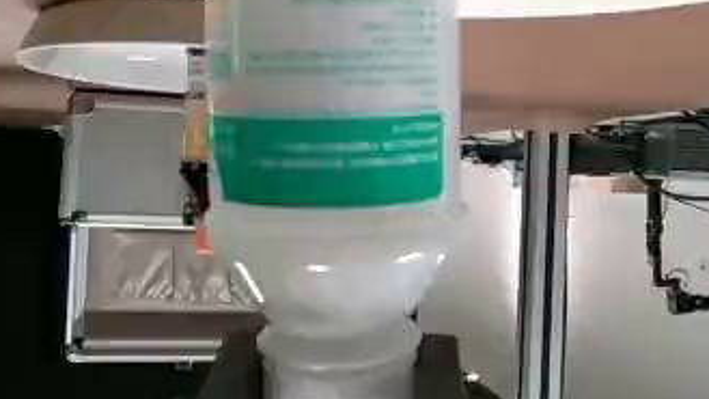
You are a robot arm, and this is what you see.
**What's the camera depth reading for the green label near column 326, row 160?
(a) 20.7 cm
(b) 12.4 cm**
b

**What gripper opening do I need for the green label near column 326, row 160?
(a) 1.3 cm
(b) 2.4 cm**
a

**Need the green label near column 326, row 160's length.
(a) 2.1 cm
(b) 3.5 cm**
b

